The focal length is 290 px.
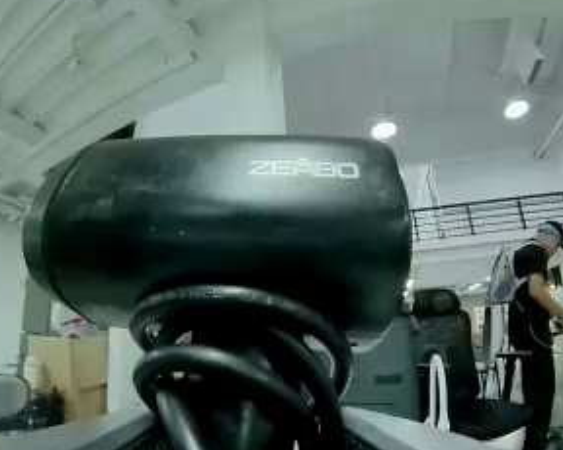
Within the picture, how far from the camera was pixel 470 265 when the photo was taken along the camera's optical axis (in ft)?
18.204

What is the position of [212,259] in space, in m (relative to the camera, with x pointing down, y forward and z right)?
(0.010, 0.089, -0.021)

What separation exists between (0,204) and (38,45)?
196.7cm

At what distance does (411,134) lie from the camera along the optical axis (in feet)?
18.712

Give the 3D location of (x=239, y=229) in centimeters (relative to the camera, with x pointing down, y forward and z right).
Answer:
(0.1, 8.9, -1.3)

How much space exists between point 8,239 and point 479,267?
7.825m

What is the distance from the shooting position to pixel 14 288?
2.615 m

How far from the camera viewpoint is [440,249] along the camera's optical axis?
18.917 feet

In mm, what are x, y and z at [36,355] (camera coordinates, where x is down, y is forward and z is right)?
(712, 1240, -1384)

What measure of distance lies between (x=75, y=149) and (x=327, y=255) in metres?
2.584

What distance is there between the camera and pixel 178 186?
0.092 meters

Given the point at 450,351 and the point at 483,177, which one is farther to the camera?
the point at 483,177

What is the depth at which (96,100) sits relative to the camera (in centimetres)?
171.4

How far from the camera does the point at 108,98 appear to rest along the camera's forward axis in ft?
5.484

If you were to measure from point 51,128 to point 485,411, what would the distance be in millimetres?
3436

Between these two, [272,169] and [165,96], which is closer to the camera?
[272,169]

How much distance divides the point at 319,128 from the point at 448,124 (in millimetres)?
2531

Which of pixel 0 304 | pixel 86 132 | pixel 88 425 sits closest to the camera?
pixel 88 425

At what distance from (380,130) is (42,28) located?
552.5 centimetres

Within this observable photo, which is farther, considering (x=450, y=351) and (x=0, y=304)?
(x=0, y=304)

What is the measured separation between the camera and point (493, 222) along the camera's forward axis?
552.9 cm

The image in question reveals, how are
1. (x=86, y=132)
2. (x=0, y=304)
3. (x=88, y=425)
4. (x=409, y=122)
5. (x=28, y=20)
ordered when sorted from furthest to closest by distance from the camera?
(x=409, y=122) > (x=0, y=304) > (x=86, y=132) > (x=28, y=20) > (x=88, y=425)

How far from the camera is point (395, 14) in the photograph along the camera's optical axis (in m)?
1.281
